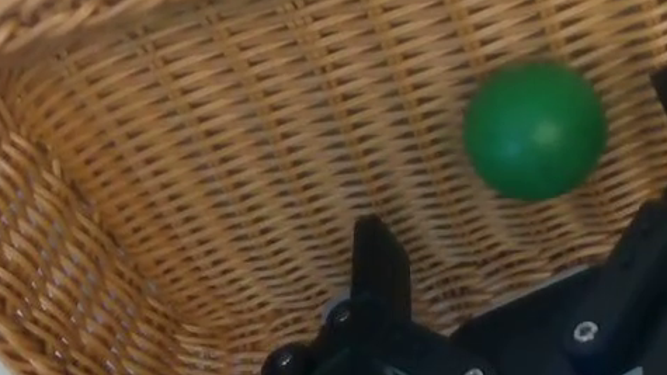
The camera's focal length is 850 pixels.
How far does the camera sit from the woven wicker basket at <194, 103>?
About 28.8 cm.

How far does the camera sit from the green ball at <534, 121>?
About 26.3 cm.

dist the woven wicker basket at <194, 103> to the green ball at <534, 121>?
About 11.4 cm.

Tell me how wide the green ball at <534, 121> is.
About 4.5 cm.

